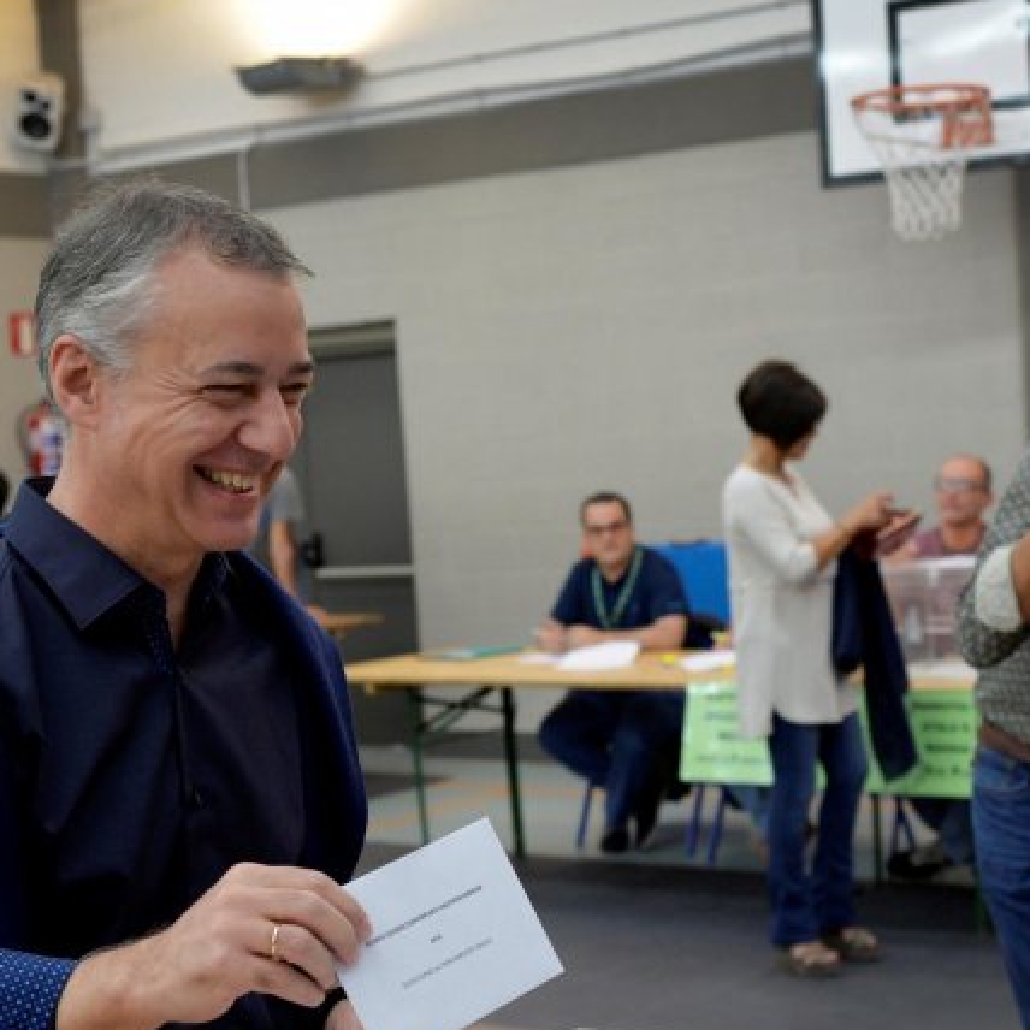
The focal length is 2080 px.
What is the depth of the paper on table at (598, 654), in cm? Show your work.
Opposite edges: (557, 662), (639, 652)
Actual span ~ 28.3 cm
Span in the image = sqrt((639 - 557)**2 + (662 - 652)**2) = 83 px
Depth = focal length * actual span / span in the image = 2080 * 28.3 / 83 = 709.2 cm
